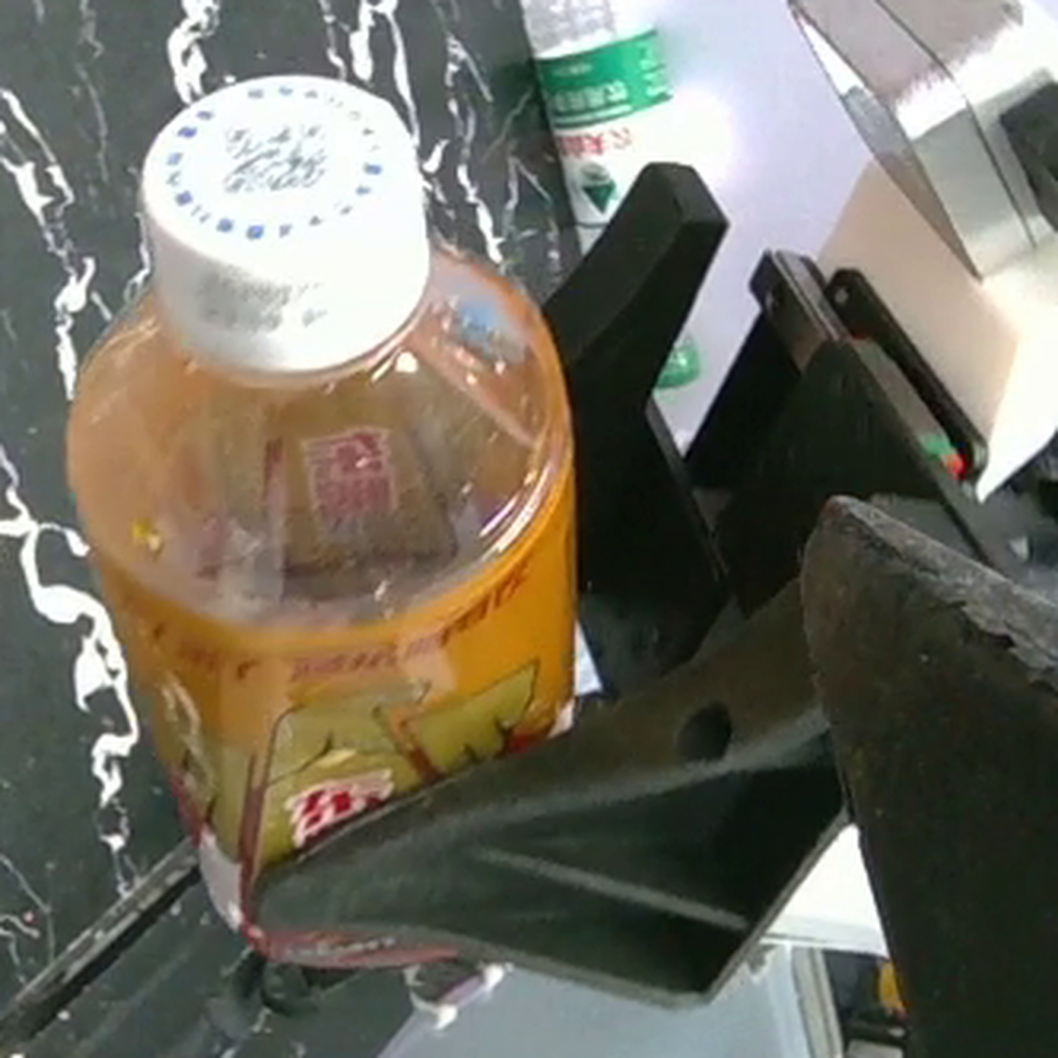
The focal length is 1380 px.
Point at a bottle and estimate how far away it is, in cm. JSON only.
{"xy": [325, 417], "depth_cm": 16.4}
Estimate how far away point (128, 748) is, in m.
0.48
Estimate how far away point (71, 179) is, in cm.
47.2
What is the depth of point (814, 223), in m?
0.71
